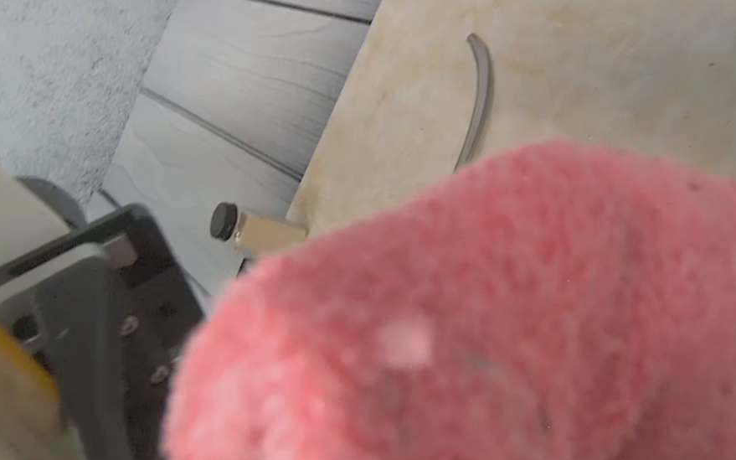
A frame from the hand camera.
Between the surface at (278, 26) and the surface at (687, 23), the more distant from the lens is the surface at (278, 26).
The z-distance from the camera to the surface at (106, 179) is 71.3cm.
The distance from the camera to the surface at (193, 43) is 68.8cm.
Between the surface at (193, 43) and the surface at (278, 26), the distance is 10.1cm.
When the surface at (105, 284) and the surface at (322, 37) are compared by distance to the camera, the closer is the surface at (105, 284).
